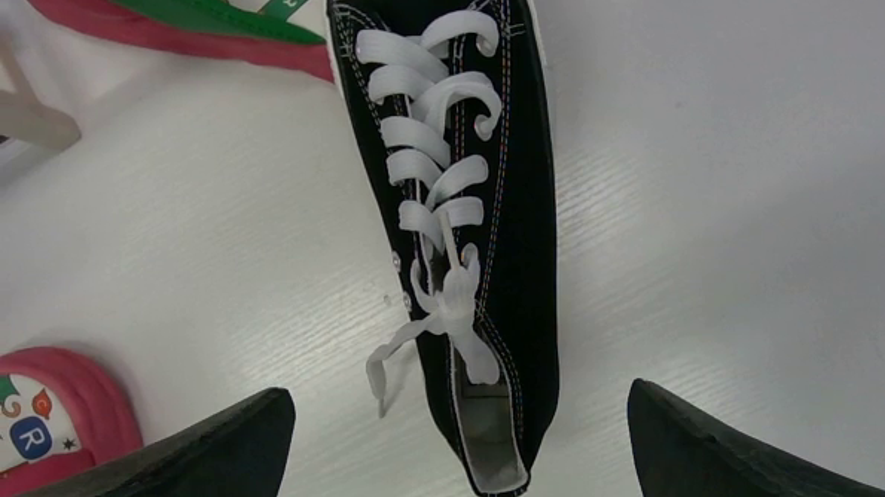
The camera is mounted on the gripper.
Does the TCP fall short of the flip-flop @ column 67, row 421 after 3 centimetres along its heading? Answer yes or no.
yes
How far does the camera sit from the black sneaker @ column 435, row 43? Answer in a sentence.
From the lens, the black sneaker is about 21.3 centimetres away.
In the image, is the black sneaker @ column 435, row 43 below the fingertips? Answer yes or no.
No.
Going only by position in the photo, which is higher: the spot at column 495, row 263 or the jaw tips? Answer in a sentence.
In the photo, the spot at column 495, row 263 appears higher than the jaw tips.
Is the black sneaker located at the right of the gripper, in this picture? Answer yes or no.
no
